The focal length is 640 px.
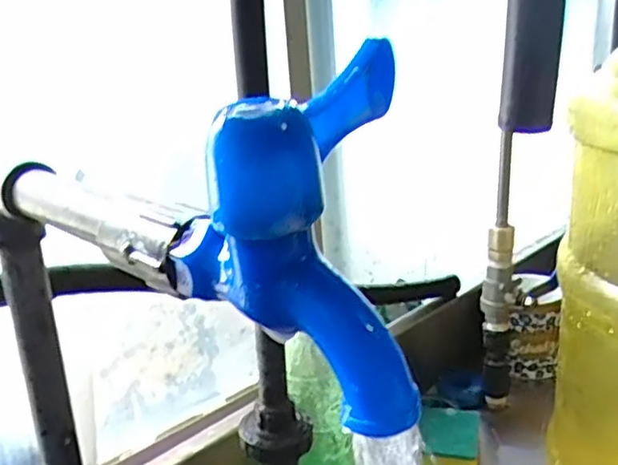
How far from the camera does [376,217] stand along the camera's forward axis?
0.912 m

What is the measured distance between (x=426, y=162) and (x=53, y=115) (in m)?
0.417

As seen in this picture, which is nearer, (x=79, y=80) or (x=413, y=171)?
(x=79, y=80)

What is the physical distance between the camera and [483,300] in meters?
0.659

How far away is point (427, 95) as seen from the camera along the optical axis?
0.579 meters

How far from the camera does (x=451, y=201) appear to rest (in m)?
0.798

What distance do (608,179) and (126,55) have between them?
0.316 meters

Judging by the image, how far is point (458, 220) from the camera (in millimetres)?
837

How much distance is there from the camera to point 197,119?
412 millimetres

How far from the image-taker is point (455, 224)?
84.6 cm

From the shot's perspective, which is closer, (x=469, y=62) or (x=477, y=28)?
(x=477, y=28)

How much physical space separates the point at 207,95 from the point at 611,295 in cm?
29.1

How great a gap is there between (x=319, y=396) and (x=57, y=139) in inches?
10.93

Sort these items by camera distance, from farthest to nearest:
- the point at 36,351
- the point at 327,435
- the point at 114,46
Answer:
1. the point at 327,435
2. the point at 114,46
3. the point at 36,351

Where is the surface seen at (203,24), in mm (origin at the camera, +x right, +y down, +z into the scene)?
(-62, -122, 378)

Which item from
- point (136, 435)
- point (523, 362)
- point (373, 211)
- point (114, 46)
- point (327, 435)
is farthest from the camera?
point (373, 211)

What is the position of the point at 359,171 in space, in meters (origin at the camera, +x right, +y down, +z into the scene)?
(0.066, -0.079, 0.838)

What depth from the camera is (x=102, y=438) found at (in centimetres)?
61.6

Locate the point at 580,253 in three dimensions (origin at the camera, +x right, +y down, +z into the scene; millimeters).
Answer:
(189, 15, 445)

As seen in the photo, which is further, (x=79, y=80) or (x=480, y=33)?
(x=79, y=80)

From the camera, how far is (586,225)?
1.427 feet

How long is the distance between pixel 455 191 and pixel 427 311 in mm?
152

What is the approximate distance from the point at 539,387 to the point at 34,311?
0.606 meters
